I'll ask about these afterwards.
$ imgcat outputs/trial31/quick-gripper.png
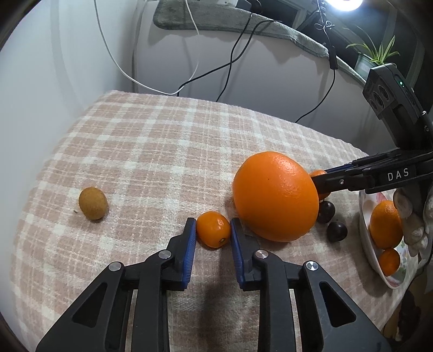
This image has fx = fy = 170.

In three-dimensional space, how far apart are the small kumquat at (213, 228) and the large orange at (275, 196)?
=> 1.8 inches
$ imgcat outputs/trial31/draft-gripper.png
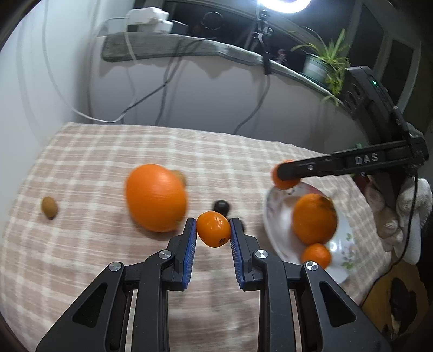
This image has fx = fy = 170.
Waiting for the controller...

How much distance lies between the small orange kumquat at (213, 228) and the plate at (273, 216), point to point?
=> 4.8 inches
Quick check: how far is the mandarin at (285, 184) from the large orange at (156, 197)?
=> 5.3 inches
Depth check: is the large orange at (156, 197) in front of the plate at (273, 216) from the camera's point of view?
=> yes
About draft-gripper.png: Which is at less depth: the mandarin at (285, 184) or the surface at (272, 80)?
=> the mandarin at (285, 184)
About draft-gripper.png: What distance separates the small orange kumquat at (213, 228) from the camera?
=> 4.3 inches
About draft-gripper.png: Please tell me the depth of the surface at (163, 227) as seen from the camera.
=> 5.9 inches
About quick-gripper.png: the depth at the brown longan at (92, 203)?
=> 4.0 inches
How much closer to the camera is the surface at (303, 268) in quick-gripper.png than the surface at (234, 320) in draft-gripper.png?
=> 2.1 inches
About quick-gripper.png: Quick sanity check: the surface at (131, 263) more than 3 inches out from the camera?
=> yes
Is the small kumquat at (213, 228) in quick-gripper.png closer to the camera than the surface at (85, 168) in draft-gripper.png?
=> yes
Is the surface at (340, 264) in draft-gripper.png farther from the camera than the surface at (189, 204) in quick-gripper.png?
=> yes
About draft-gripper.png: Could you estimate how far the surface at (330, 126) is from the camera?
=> 22.3 inches
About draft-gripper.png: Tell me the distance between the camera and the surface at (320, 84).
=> 17.8 inches
